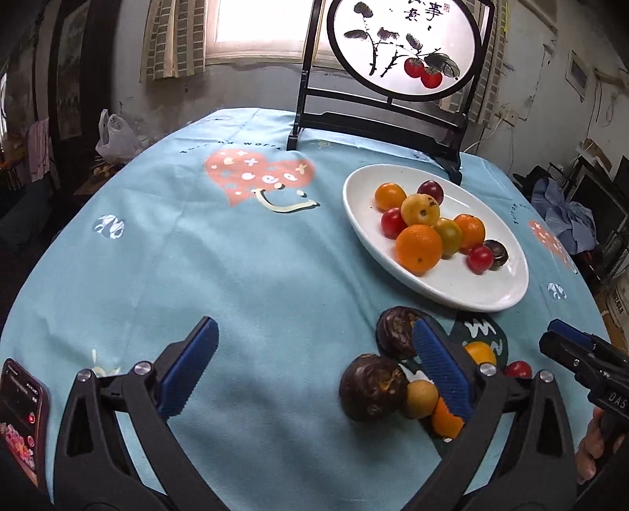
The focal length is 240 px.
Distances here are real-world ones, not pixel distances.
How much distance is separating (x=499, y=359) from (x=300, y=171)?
0.336 metres

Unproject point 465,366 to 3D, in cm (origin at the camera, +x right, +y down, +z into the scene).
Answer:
(5.4, 4.2, 6.7)

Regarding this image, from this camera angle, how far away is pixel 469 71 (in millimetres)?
295

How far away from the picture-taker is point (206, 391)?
12.4cm

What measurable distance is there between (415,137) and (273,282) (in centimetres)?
43.9

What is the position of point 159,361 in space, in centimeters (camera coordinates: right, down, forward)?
(-5.7, 4.1, 6.8)

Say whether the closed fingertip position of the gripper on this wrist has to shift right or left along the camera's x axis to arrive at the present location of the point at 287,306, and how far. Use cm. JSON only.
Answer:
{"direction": "left", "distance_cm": 2.1}

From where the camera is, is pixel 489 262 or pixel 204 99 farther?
pixel 204 99

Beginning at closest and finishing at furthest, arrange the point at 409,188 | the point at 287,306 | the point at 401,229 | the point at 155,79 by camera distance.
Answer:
the point at 287,306 → the point at 401,229 → the point at 409,188 → the point at 155,79

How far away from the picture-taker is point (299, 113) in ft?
1.305

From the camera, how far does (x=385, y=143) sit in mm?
511

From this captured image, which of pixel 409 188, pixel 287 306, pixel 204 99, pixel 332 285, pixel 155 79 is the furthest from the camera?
pixel 204 99

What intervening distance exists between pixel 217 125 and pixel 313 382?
510 millimetres

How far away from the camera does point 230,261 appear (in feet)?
0.656

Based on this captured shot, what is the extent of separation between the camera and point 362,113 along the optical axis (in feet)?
3.111

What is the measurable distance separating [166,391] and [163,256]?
0.163 metres

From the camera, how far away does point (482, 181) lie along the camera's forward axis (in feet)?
1.523

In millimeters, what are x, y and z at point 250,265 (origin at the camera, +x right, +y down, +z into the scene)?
(-55, 14, 201)

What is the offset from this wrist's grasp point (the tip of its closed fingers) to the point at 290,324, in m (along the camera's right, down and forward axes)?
(-0.017, 0.020, 0.039)

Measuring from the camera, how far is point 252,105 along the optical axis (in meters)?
0.945

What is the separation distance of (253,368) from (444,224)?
22.3 cm

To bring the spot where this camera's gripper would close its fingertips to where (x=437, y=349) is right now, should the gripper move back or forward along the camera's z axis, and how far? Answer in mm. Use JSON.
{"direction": "back", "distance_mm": 46}

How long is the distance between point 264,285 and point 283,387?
83 millimetres

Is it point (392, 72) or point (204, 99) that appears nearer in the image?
point (392, 72)

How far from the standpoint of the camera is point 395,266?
0.180 m

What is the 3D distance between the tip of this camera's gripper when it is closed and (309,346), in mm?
45

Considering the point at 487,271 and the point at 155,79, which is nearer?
the point at 487,271
